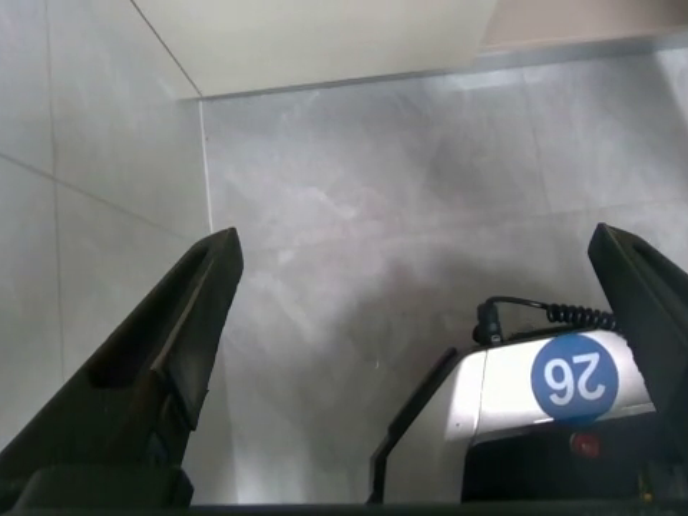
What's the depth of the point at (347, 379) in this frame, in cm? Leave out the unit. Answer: 71.3
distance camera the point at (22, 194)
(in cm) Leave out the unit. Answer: 36.5
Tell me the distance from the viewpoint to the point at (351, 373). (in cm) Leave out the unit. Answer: 71.4
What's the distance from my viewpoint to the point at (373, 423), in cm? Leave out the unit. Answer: 70.2
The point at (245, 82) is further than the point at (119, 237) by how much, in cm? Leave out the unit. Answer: 16.1
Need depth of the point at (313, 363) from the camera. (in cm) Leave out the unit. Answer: 71.7
